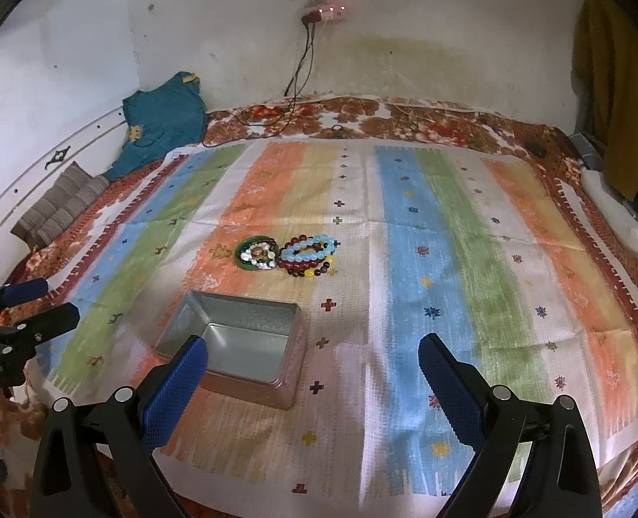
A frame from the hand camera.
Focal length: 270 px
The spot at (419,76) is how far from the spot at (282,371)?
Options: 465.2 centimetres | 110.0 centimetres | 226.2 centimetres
110.0 centimetres
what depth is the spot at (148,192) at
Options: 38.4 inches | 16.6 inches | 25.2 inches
25.2 inches
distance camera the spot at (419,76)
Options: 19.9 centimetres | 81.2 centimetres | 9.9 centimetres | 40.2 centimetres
81.2 centimetres
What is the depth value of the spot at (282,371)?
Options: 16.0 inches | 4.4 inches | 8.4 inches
8.4 inches
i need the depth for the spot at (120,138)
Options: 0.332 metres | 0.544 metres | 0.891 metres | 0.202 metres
0.891 metres
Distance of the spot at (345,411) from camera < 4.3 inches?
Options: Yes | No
No
